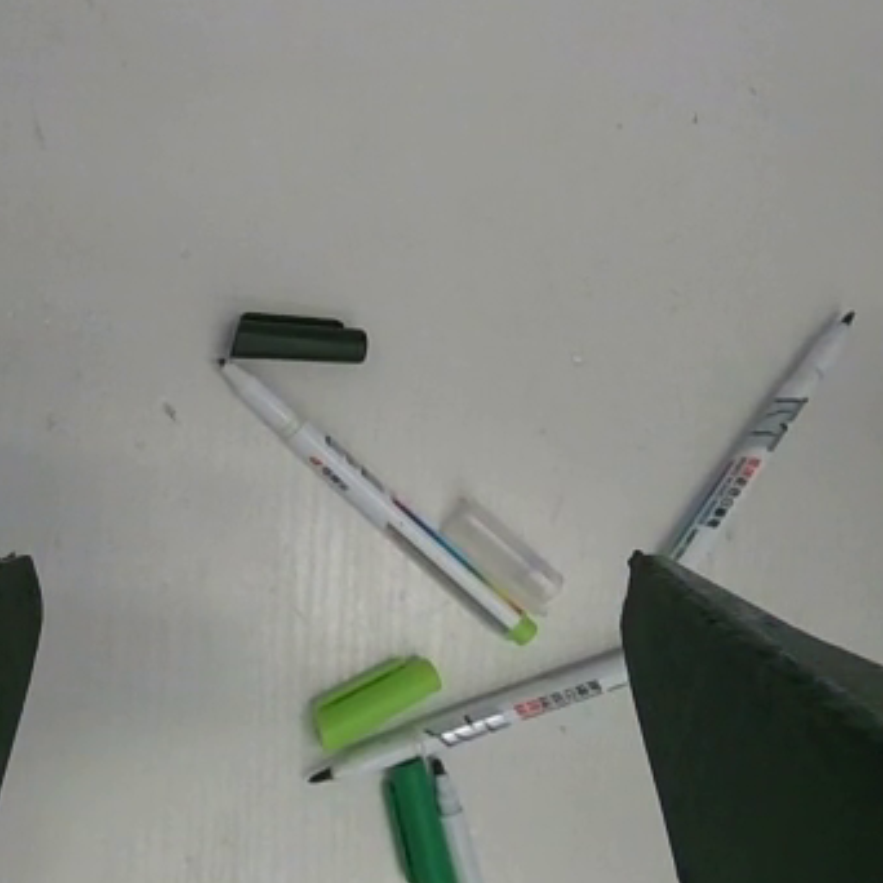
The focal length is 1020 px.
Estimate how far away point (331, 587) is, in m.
0.31
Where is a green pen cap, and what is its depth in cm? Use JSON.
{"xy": [355, 708], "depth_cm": 30.5}
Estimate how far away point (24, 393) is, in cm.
29.5
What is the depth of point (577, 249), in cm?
33.8
